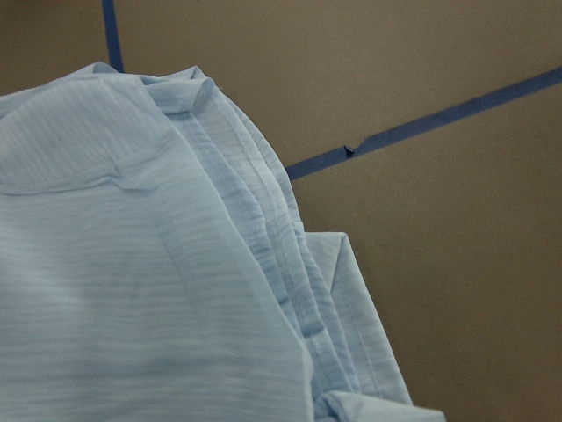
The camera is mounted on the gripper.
### Is the gap between the camera and the point at (x=351, y=304) smaller than 0.47 m?
yep

### How much distance separates the camera from the point at (x=342, y=338)?
~0.183 m

### Which of these is closer to the viewer: the point at (x=543, y=228) or the point at (x=274, y=164)?
the point at (x=543, y=228)

### From where this photo was taken, how far away is the point at (x=358, y=400)?
~0.170 m

### Between the point at (x=398, y=150) and the point at (x=2, y=35), what's the distance?
~0.359 m

### If you stretched a string from the point at (x=274, y=164) straight to the point at (x=342, y=338), how long would it be?
~0.104 m

### In terms of depth, which comes first from the camera: the point at (x=2, y=35) or the point at (x=398, y=150)?
the point at (x=398, y=150)

